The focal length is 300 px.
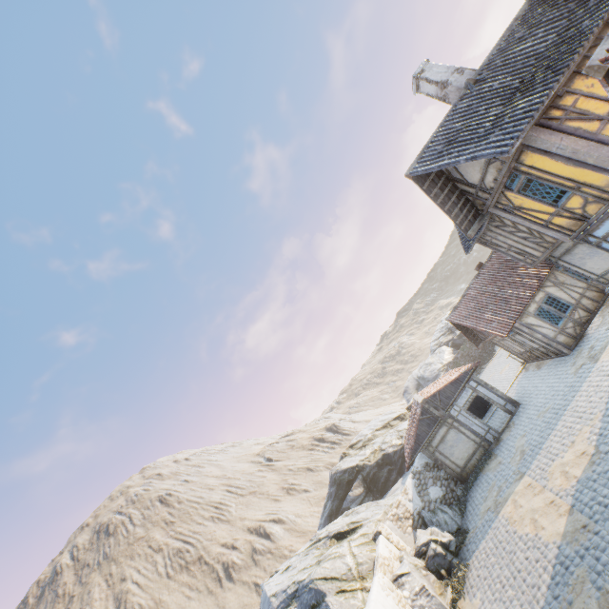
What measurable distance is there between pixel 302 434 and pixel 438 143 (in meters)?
69.2

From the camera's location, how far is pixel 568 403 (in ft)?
43.8

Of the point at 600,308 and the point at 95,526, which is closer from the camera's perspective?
the point at 600,308

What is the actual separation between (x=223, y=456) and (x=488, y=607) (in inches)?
3082

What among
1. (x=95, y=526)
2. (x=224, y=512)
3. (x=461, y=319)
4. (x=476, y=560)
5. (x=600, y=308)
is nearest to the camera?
(x=476, y=560)

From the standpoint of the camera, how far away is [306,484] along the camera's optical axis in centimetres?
5088

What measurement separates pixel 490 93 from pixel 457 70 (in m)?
2.80

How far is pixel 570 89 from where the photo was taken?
847 cm

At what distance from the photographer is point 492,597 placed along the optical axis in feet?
33.6

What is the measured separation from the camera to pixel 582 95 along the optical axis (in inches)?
329

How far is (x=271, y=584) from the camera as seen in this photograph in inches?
717

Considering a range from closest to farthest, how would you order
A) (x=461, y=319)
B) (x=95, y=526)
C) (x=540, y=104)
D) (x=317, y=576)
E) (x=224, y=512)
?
(x=540, y=104), (x=317, y=576), (x=461, y=319), (x=224, y=512), (x=95, y=526)

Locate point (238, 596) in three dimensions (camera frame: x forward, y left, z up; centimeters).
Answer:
(3612, 785, -3460)

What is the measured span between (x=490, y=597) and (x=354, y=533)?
8.36 m

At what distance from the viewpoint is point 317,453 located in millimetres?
58688

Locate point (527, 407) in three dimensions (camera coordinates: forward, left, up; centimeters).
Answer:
(1700, -1246, -576)

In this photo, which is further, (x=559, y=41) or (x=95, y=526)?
(x=95, y=526)

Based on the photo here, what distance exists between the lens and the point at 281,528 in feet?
139

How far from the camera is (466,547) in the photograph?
1371 centimetres

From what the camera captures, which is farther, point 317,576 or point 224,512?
point 224,512

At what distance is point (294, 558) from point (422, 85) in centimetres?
2748

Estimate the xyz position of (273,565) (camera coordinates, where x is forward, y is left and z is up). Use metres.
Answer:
(37.34, 3.79, -32.03)

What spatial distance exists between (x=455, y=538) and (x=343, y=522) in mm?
8074
